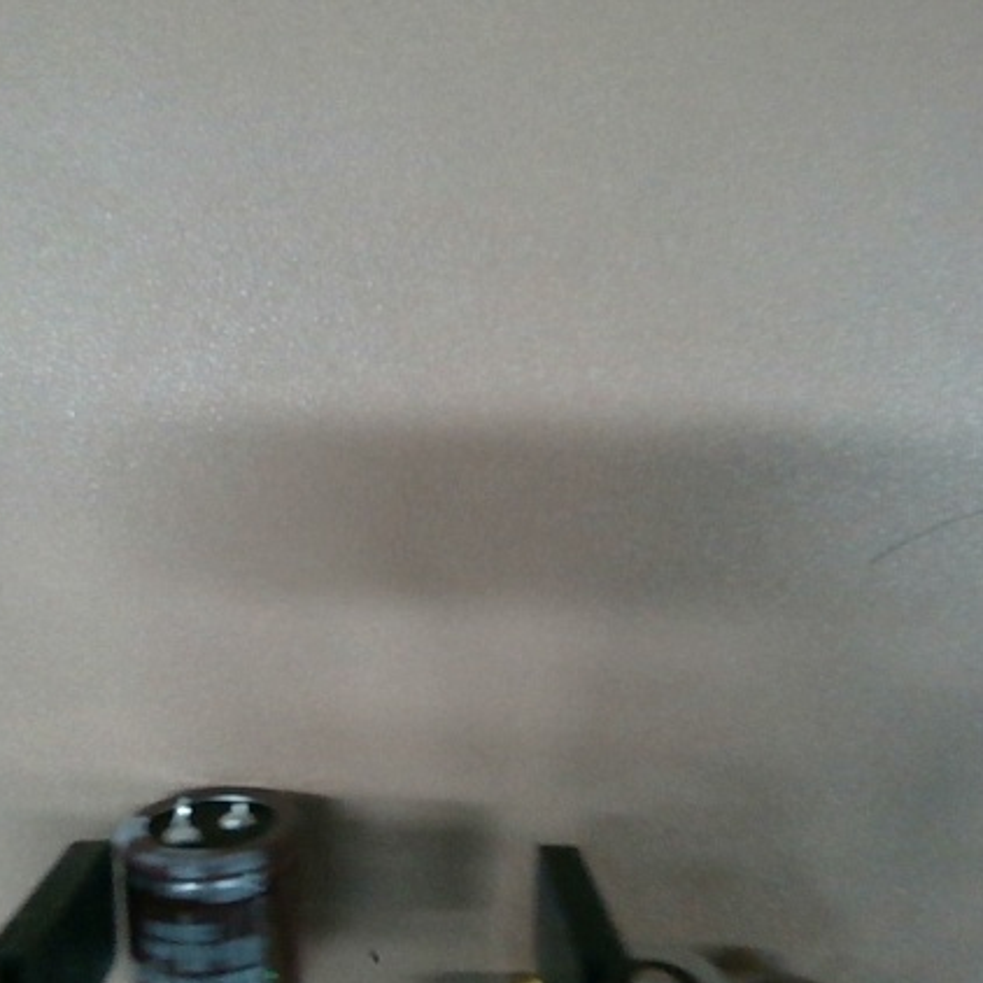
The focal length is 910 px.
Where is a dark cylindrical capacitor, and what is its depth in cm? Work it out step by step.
Position in the image: (203, 860)
Endpoints: (132, 955), (297, 950)
Span in the image = √((297 - 132)² + (955 - 950)²) = 165 px
Physical span ≈ 2.7 cm
Distance from the camera = focal length × physical span / span in the image = 910 × 2.7 / 165 = 14.9 cm
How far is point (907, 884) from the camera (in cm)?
16.5
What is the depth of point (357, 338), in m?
0.154
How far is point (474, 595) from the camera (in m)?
0.160
